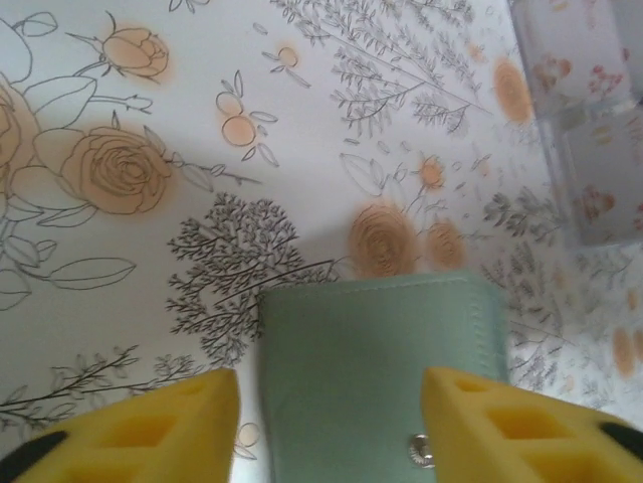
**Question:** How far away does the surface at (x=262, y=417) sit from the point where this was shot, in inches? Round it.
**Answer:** 5

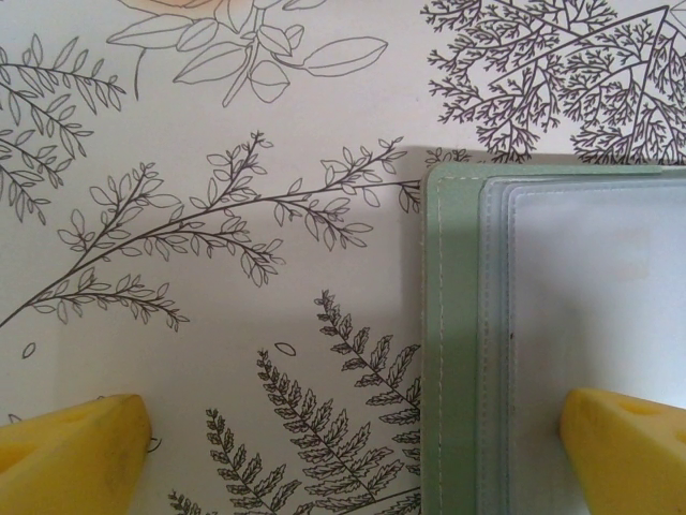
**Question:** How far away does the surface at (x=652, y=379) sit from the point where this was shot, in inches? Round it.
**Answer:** 4

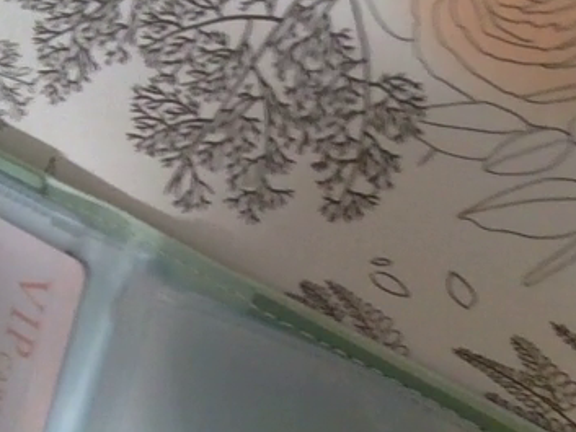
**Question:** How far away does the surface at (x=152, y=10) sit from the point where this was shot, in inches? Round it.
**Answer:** 4

